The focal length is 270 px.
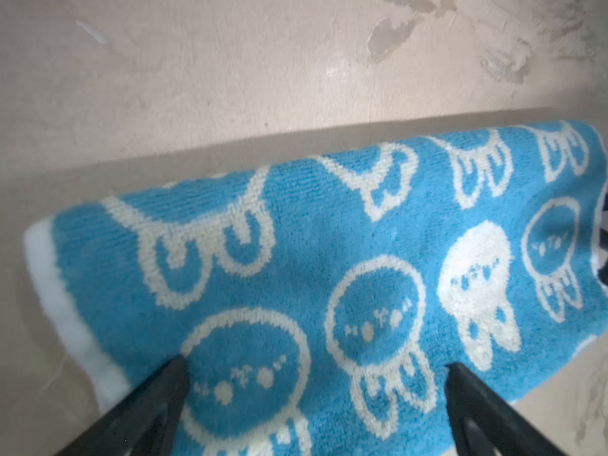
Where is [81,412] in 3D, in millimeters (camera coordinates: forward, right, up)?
(93, -73, -57)

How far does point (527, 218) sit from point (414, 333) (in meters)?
0.086

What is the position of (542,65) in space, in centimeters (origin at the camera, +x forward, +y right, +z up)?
(16.6, 15.4, 9.7)

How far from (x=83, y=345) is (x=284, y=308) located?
0.061m

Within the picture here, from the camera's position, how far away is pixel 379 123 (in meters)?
0.127

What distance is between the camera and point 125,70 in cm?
9.3

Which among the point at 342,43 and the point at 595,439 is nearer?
the point at 342,43

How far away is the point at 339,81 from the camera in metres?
0.119

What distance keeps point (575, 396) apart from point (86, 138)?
32.1 centimetres

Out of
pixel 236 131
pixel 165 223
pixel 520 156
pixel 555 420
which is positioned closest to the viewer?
pixel 165 223

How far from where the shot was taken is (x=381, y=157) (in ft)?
0.344

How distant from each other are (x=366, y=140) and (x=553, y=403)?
218 mm

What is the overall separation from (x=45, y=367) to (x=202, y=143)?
0.084 metres

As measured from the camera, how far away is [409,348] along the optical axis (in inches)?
4.70

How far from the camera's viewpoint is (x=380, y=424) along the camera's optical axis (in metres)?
0.110

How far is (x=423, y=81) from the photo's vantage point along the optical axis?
135 millimetres

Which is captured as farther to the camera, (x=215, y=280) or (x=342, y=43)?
(x=342, y=43)

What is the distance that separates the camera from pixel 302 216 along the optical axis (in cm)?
9.7

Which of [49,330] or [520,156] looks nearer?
[49,330]

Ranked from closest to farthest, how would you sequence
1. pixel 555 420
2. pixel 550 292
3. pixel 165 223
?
pixel 165 223, pixel 550 292, pixel 555 420

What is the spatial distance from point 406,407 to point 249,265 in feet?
0.289

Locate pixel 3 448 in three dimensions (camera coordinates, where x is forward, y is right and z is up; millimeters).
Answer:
(87, -91, -63)

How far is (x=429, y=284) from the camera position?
0.122m
